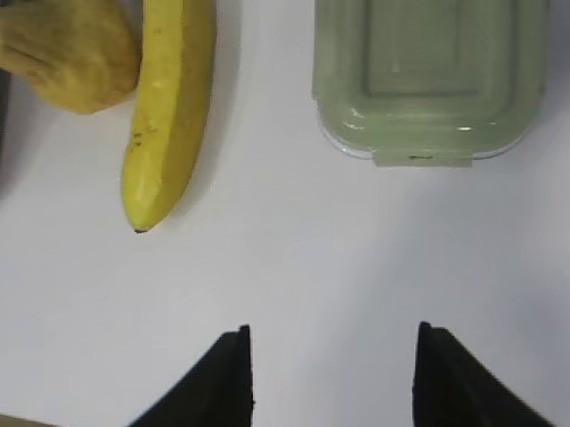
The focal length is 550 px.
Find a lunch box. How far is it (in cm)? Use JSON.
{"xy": [430, 73], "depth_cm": 24.6}
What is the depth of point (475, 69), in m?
0.241
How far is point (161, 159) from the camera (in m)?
0.307
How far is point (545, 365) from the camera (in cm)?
28.7
